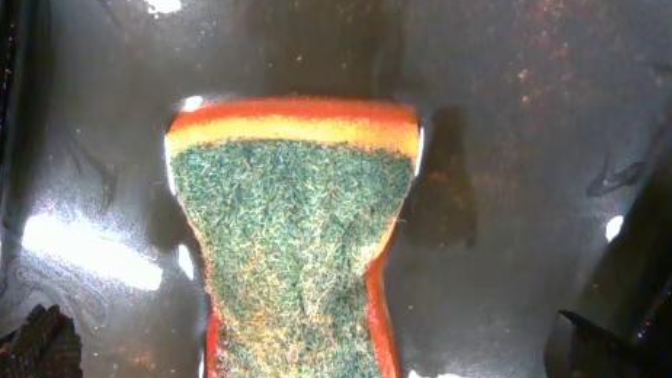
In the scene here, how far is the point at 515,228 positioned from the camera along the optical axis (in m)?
0.13

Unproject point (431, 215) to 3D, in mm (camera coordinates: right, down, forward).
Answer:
(25, 7, 126)

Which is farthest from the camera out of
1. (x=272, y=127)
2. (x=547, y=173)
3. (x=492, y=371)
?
(x=492, y=371)

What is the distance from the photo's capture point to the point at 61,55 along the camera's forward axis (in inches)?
4.33

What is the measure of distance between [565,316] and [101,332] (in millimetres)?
122

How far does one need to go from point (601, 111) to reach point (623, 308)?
5.7 cm

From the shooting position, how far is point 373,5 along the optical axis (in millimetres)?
108

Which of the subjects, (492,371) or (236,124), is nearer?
(236,124)

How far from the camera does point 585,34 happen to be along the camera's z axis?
4.36 inches

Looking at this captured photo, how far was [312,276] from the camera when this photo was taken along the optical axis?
0.346 ft

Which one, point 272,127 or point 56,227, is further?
point 56,227

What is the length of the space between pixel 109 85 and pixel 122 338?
0.242ft

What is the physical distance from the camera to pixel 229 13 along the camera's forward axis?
10.8cm

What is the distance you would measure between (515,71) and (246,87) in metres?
0.07

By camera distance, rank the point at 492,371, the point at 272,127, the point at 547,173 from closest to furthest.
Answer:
the point at 272,127 → the point at 547,173 → the point at 492,371

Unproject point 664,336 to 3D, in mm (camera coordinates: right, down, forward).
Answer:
(87, 39, 129)

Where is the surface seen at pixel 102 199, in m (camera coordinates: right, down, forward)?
(-0.062, 0.003, 0.123)

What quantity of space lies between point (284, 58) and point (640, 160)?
9.3 centimetres

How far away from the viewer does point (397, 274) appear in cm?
13.2

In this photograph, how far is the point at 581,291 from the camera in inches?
5.27

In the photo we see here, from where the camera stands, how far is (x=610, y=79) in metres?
0.11

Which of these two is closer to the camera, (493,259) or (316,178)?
(316,178)

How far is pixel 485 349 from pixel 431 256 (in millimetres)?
35
